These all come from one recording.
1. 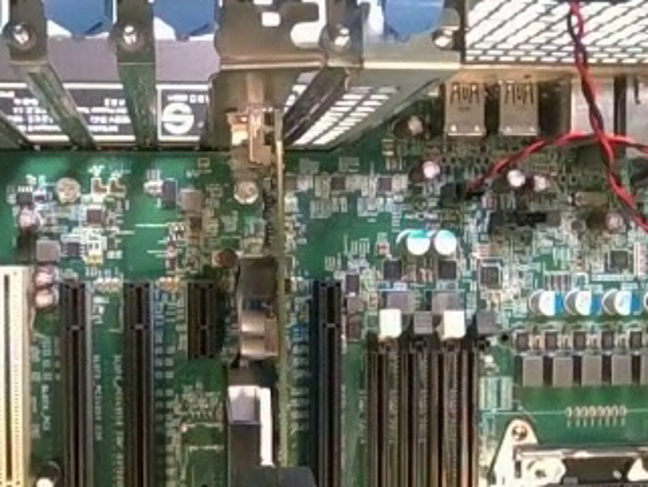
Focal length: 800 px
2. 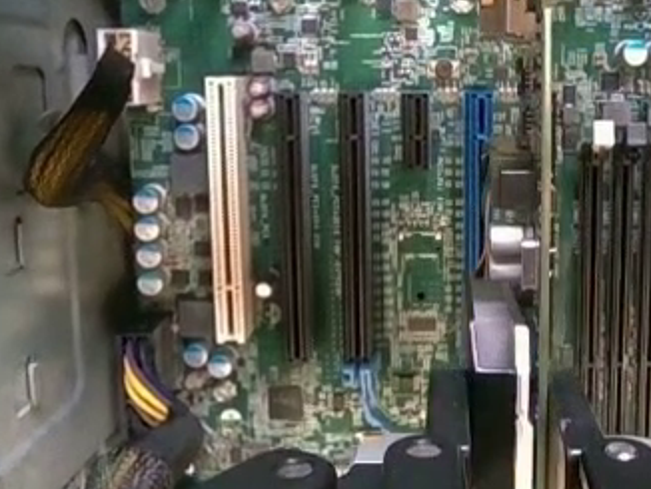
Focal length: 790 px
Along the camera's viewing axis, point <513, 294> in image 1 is 28.2 cm out.
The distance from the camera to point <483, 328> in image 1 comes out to 25.9 cm.
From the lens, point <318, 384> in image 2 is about 28.0 cm away.
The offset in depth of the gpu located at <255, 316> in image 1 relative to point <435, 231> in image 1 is -7.4 cm.
